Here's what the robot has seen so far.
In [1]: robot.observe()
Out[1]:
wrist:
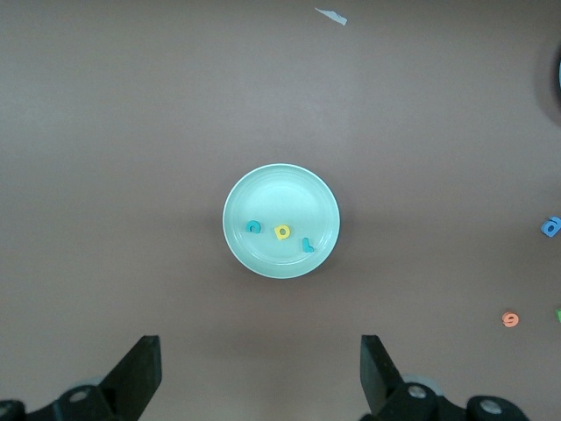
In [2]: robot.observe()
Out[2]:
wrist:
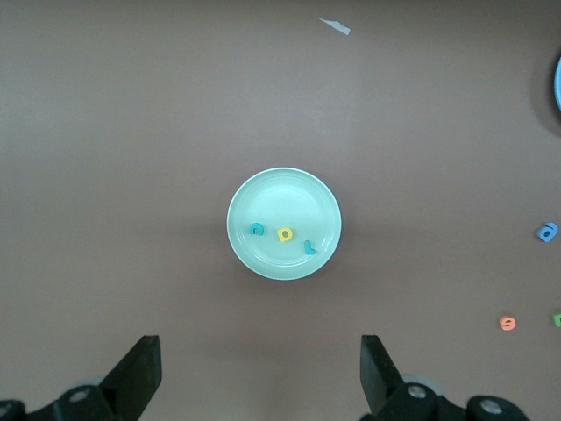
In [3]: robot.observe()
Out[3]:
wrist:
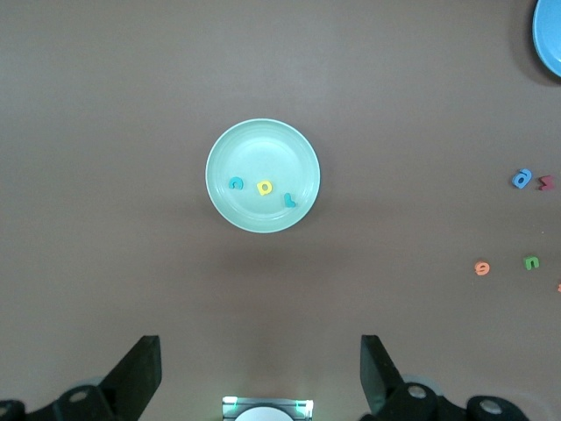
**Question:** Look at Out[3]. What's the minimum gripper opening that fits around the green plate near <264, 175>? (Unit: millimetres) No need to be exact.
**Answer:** 198

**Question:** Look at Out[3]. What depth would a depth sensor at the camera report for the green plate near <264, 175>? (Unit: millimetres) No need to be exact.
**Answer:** 605

